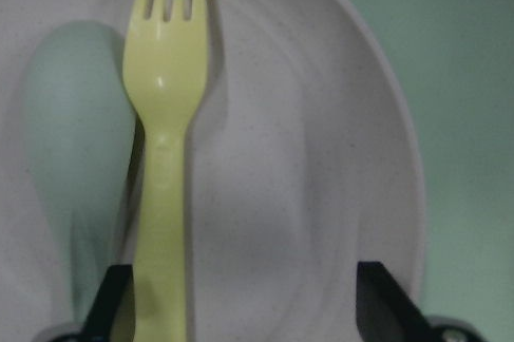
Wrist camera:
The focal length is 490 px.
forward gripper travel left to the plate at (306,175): 1.0 centimeters
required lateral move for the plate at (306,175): right
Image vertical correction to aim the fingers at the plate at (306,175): up
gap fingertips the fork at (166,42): 8.2 centimeters
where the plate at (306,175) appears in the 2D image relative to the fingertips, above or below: above
